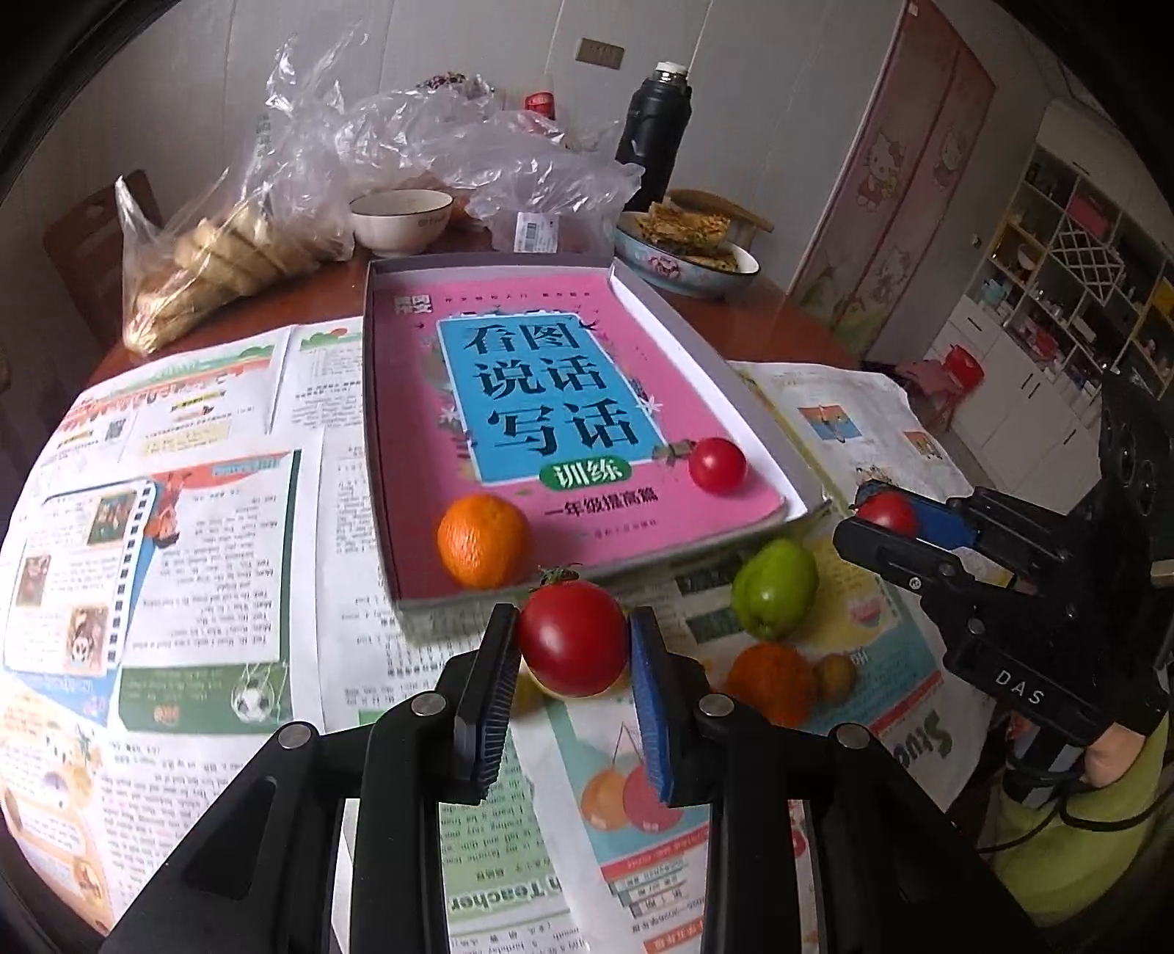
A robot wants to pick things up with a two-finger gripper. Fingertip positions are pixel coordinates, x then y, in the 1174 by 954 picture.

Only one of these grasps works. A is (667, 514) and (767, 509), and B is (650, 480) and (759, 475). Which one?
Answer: B

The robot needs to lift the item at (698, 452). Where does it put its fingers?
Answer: [[659, 480], [754, 478]]

